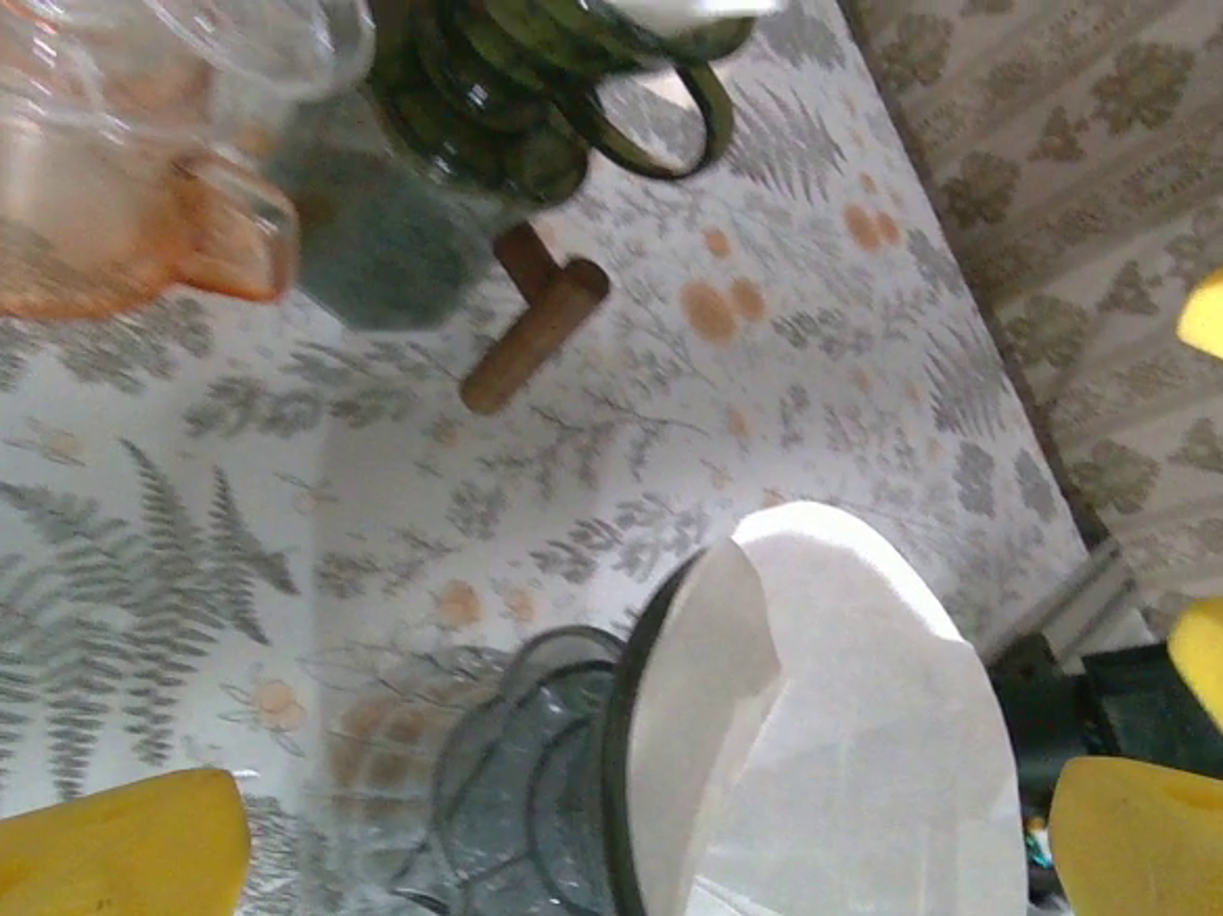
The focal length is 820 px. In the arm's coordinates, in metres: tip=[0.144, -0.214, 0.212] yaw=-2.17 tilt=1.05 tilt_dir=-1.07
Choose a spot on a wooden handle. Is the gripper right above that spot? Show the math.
Wooden handle: at (580, 287)
Going straight down, the gripper lands at: (221, 848)
Gap right in the picture ≈ 0.056 m
Gap up in the picture ≈ 0.169 m
Picture right, in the arm's axes = (cos(yaw), sin(yaw)) = (cos(-2.17), sin(-2.17)) = (-0.564, -0.826)
Picture up, in the arm's axes = (-sin(yaw), cos(yaw)) = (0.826, -0.564)
Move = gap right × picture right + gap up × picture up = 0.056 × (-0.564, -0.826) + 0.169 × (0.826, -0.564) = (0.108, -0.142) m
New position = tip + move = (0.144, -0.214) + (0.108, -0.142) = (0.252, -0.356) m
Length of the move = √(0.108² + (-0.142)²) = 0.178 m
Lined up (within 0.02 m)? 0.178 ≥ 0.02, so no
